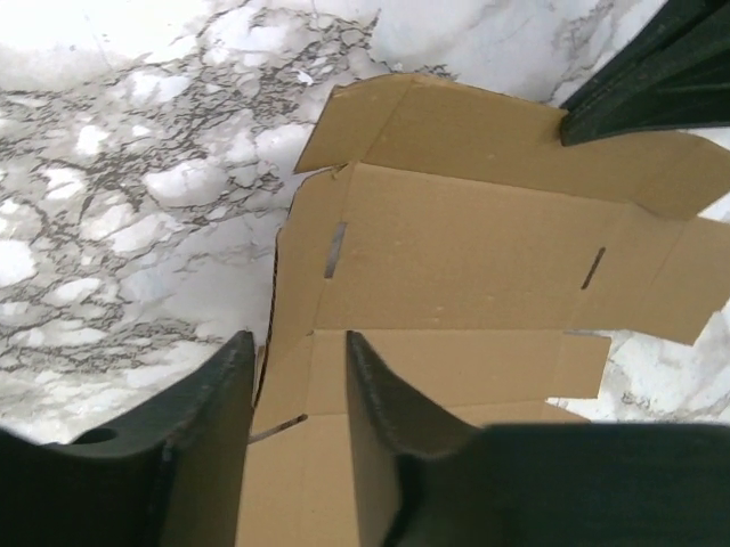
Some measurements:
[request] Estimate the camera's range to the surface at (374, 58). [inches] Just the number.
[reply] 10.8
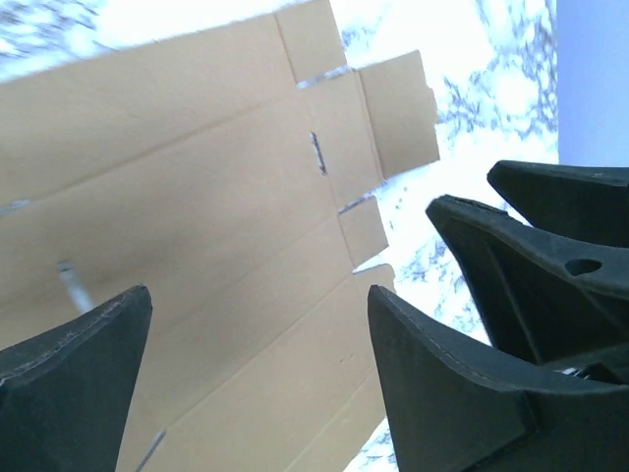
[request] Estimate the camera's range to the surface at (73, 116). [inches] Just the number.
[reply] 7.3
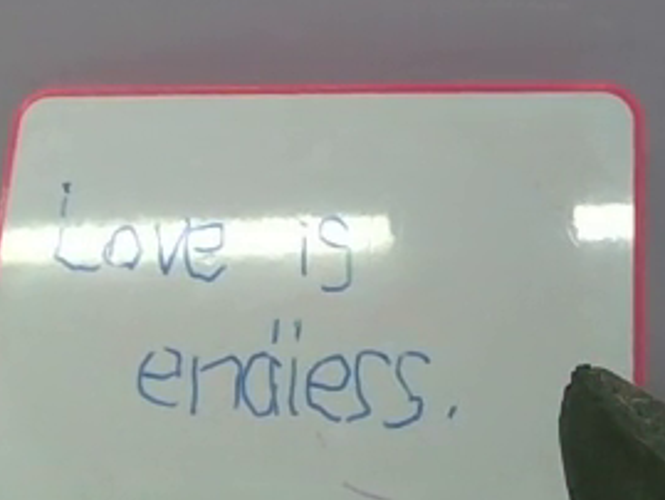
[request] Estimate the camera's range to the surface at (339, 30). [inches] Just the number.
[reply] 28.2
